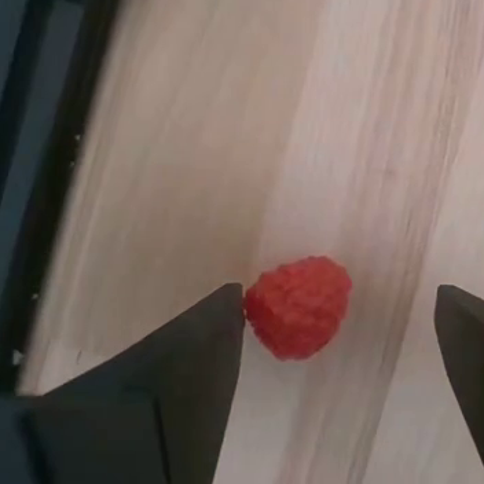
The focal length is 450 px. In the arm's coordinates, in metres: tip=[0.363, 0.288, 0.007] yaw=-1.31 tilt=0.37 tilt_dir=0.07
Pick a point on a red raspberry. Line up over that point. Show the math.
Red raspberry: pixel (299, 305)
Where the gripper would land: (346, 307)
Error right in the picture ≈ -0.012 m
Error up in the picture ≈ 0.001 m
Picture right, in the arm's axes = (cos(yaw), sin(yaw)) = (cos(-1.31), sin(-1.31)) = (0.258, -0.966)
Picture up, in the arm's axes = (-sin(yaw), cos(yaw)) = (0.966, 0.258)
Move = error right * picture right + error up * picture up = -0.012 * (0.258, -0.966) + 0.001 * (0.966, 0.258) = (-0.002, 0.012) m
Target = tip + move = (0.363, 0.288) + (-0.002, 0.012) = (0.361, 0.300) m
Length of the move = sqrt((-0.002)^2 + 0.012^2) = 0.012 m
Lined up before moving (within 0.02 m)? 0.012 < 0.02, so yes
